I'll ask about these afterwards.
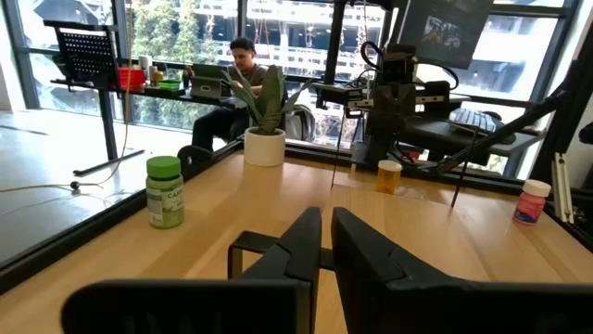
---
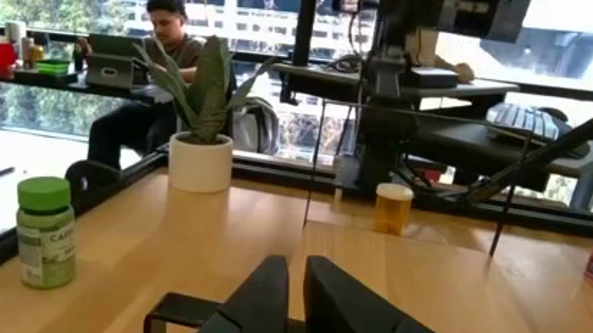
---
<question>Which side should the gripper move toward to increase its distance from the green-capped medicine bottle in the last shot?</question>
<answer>Right.</answer>
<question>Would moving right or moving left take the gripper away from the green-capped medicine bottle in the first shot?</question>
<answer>Right.</answer>
